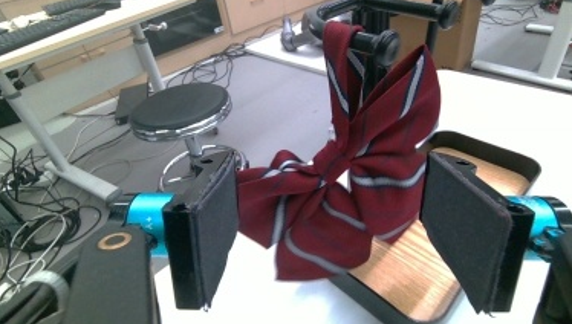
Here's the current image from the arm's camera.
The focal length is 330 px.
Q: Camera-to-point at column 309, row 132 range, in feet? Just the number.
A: 5.2
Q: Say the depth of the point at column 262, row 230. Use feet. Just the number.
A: 0.6
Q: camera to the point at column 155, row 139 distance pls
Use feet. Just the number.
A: 3.2
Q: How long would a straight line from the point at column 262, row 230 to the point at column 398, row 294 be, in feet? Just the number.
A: 0.4
